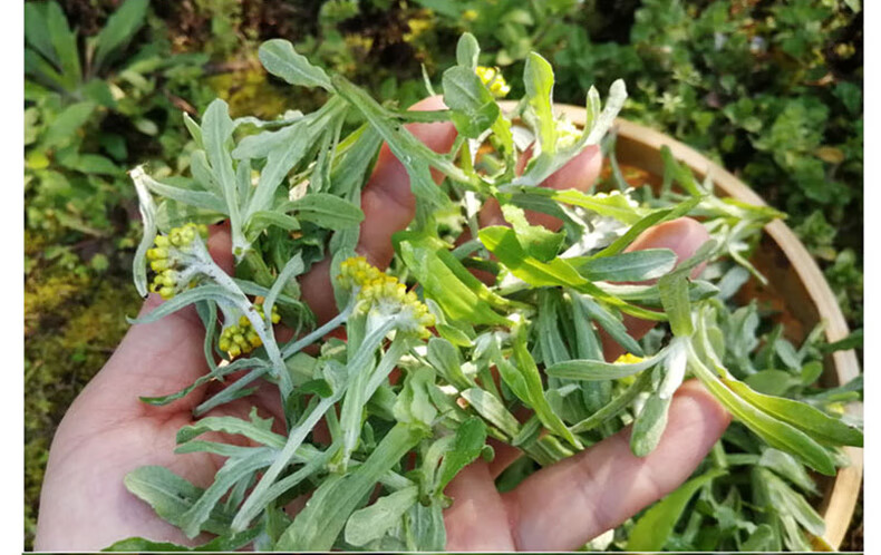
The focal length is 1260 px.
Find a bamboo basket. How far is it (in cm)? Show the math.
Position in the image: (783, 289)
Endpoints: (582, 108), (860, 489)
Size in pixels = √((860 - 582)² + (489 - 108)²) = 472 px
Actual size ≈ 13.7 cm
Depth = focal length × actual size / size in pixels = 1260 × 13.7 / 472 = 36.6 cm
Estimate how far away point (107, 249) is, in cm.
39.8
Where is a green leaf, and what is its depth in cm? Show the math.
Position in the image: (765, 422)
Endpoints: (688, 359), (834, 474)
Size in pixels = √((834 - 688)² + (474 - 359)²) = 186 px
Actual size ≈ 4.2 cm
Depth = focal length × actual size / size in pixels = 1260 × 4.2 / 186 = 28.5 cm
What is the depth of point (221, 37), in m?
0.422
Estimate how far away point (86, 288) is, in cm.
39.4
